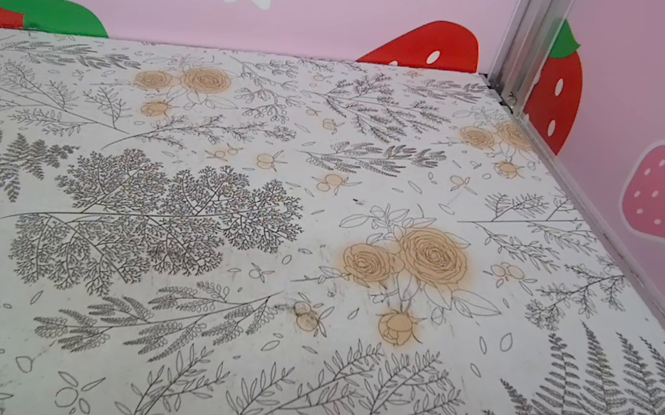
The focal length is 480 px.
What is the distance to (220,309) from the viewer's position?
0.231m

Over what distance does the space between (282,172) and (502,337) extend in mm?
156

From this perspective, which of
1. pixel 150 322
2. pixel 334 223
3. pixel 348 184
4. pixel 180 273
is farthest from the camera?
pixel 348 184

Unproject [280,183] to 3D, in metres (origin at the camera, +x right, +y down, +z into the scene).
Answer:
(-0.034, -0.015, 0.305)

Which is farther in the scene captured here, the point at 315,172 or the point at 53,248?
the point at 315,172

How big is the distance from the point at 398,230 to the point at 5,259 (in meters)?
0.211

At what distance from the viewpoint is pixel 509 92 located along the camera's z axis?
1.638ft

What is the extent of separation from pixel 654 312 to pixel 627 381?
2.46 inches

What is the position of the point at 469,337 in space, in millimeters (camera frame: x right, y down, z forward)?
(67, 59, 249)

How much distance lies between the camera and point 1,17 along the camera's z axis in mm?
406

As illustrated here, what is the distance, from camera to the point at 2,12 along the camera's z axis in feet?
1.325

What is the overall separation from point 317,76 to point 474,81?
15.6cm

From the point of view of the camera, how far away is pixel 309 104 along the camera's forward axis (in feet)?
1.241

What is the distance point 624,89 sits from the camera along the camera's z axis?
1.275ft

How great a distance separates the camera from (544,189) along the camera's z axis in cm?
35.3

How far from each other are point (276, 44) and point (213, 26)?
62 millimetres

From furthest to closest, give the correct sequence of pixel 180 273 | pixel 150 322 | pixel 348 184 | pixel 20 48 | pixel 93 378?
pixel 20 48, pixel 348 184, pixel 180 273, pixel 150 322, pixel 93 378

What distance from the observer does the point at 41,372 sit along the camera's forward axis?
0.193 metres

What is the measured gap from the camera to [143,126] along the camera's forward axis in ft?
1.048

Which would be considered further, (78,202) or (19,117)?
(19,117)

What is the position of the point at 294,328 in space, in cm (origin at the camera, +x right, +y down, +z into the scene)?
(-1.9, 5.3, 23.2)

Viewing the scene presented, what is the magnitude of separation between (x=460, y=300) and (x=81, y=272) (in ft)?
0.639

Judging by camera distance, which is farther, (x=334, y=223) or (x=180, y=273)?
(x=334, y=223)
